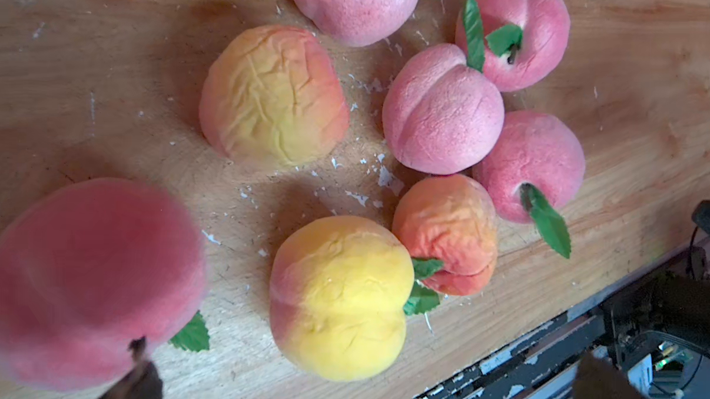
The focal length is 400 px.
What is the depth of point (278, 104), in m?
0.18
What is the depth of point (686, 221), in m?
0.47
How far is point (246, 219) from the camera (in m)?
0.23
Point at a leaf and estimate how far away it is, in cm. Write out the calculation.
Pixel: (550, 223)
Endpoints: (523, 183), (570, 254)
Size in pixels = √((570 - 523)² + (254 - 183)²) = 85 px
Physical size ≈ 5.4 cm
Distance = focal length · physical size / size in pixels = 400 · 5.4 / 85 = 25.4 cm
